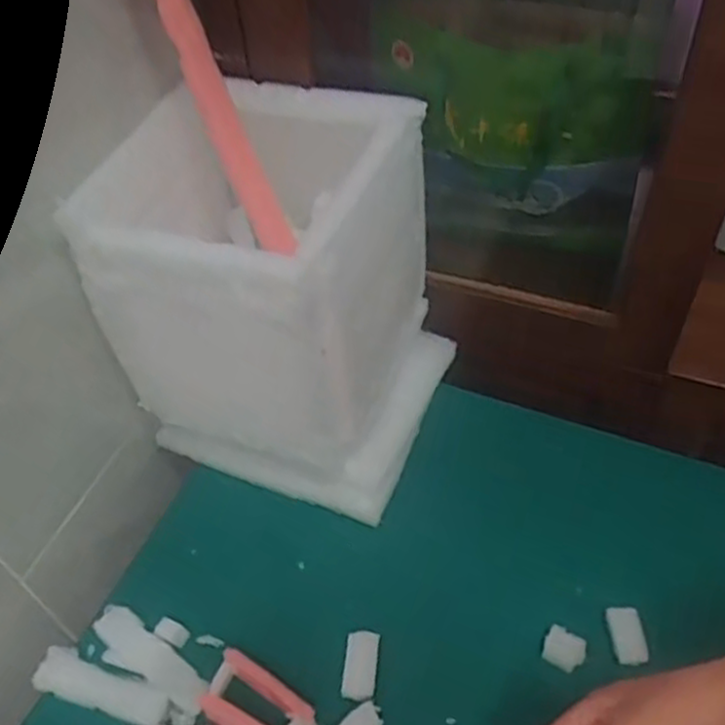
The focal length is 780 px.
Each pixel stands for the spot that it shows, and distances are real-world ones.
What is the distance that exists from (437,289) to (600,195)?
189 millimetres

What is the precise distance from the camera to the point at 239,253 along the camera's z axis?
522 mm

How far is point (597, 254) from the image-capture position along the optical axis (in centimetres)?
84.2

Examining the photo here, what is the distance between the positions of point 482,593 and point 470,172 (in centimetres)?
39.9

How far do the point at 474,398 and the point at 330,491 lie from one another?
186 mm

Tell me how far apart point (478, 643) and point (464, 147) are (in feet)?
1.467

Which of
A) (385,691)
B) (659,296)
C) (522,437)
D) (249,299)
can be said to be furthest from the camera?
(522,437)

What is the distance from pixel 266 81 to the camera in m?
0.649

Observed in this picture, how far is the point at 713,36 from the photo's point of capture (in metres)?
0.503

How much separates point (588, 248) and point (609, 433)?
20.5 cm

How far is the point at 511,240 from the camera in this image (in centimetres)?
83.2

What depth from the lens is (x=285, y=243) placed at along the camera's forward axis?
63.8 centimetres

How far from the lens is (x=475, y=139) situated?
73.3 cm

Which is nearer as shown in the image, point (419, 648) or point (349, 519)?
point (419, 648)

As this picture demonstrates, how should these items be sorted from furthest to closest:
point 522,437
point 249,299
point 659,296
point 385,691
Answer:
point 522,437 > point 659,296 > point 385,691 > point 249,299

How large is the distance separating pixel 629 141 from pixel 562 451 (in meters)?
0.433

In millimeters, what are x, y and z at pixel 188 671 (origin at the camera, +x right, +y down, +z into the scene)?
(-143, 254, 636)

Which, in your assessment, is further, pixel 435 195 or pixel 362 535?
pixel 435 195

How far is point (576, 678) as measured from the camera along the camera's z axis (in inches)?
24.24

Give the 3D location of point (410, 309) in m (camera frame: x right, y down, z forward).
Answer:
(0.046, -0.051, 0.744)

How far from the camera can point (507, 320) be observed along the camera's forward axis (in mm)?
763

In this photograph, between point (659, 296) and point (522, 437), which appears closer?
point (659, 296)

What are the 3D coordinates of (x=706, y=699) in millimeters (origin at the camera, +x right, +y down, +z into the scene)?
(189, 185, 426)
